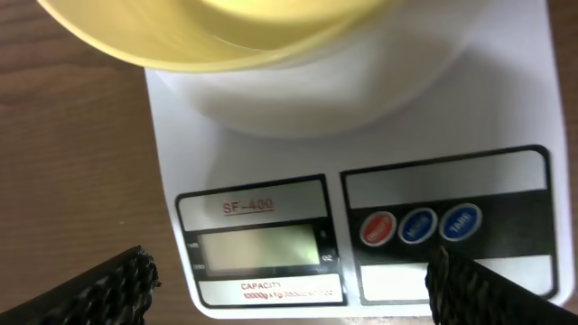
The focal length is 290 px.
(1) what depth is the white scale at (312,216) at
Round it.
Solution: 12 centimetres
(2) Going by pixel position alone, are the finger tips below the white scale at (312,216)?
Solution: yes
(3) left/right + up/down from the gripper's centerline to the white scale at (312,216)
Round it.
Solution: 1 centimetre to the right / 0 centimetres up
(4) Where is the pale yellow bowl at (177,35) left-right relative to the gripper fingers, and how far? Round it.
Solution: 3 centimetres to the left
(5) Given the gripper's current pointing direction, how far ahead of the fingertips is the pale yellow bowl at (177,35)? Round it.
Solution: 2 centimetres
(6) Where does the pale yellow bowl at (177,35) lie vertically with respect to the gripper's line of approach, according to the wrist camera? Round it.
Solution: 7 centimetres up
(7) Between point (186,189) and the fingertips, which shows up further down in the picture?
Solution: the fingertips
